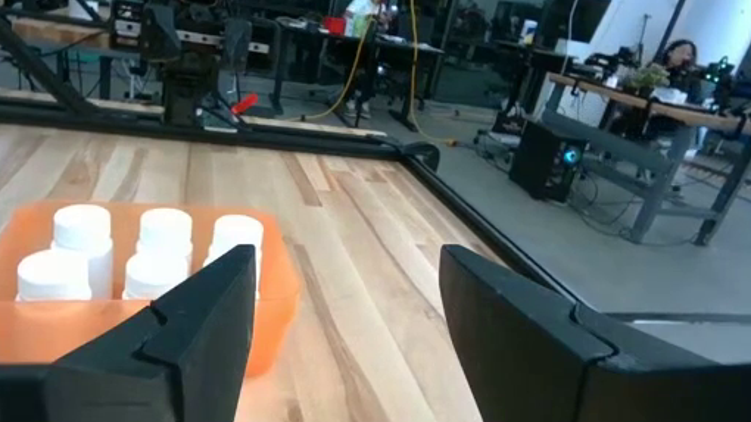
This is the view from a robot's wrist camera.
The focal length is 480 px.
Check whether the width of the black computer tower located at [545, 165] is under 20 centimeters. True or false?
False
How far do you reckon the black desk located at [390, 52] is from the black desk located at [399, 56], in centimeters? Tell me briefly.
Estimated: 15.1 centimeters.
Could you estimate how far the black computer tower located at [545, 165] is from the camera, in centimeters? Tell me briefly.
329.5 centimeters, roughly.
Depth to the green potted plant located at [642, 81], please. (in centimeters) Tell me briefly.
Around 306.4 centimeters.
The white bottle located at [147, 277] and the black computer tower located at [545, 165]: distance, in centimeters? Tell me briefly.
Looks like 347.1 centimeters.
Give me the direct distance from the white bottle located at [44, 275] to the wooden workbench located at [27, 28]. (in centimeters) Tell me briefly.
151.6 centimeters or so.
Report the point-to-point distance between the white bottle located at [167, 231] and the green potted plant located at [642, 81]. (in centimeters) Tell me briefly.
Just about 362.5 centimeters.
